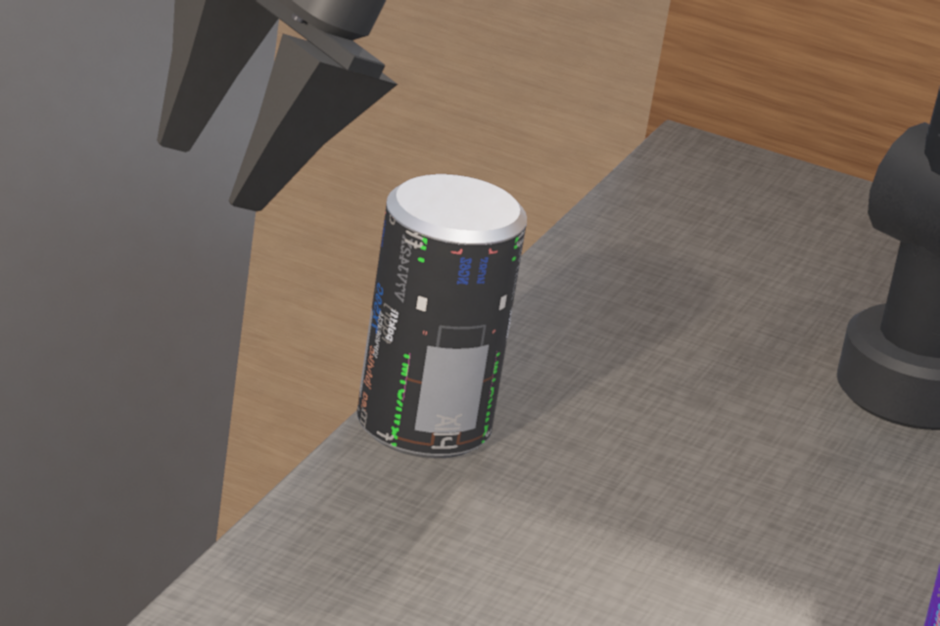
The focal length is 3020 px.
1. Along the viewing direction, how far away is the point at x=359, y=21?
3.4 feet
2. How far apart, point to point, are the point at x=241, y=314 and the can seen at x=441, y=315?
2.2 feet
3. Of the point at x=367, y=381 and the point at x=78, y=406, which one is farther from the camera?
the point at x=78, y=406
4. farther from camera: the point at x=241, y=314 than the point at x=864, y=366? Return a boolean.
true
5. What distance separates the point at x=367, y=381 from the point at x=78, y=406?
1.5 feet
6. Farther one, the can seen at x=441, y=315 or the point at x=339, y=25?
the can seen at x=441, y=315
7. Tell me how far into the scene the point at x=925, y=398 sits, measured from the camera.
5.0 feet
